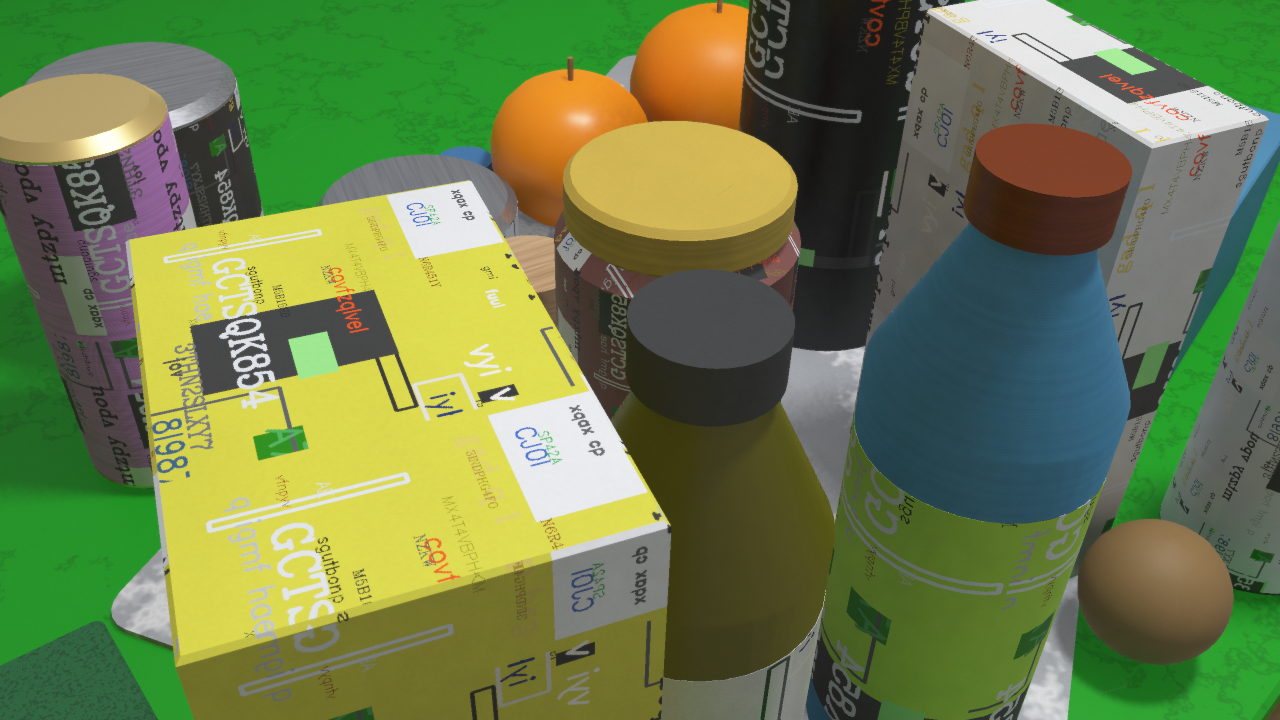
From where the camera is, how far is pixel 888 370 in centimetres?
25.8

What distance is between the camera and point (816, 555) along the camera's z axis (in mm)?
229

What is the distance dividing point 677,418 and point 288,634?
83 mm

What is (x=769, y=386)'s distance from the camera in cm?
20.6

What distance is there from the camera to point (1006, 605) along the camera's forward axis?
271 mm

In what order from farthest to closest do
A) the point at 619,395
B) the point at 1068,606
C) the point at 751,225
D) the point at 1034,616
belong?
the point at 1068,606, the point at 619,395, the point at 751,225, the point at 1034,616

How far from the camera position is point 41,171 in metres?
0.329

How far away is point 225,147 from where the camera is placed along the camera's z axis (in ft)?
1.368

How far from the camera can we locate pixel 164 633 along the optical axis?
35.9cm

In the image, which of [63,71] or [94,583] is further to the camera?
[63,71]

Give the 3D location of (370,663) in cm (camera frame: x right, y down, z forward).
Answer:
(-3.5, 3.9, 15.3)

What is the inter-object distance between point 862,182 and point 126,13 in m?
0.530

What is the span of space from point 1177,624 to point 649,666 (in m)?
0.217

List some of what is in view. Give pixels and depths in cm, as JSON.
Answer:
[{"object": "can", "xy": [74, 233], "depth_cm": 34.2}, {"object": "ball", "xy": [1155, 591], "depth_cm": 33.3}]

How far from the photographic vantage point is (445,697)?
0.163m

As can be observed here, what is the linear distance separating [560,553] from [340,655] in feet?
0.101

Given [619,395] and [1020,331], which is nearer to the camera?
[1020,331]

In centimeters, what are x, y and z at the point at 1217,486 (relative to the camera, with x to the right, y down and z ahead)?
(18.1, 4.0, 36.9)
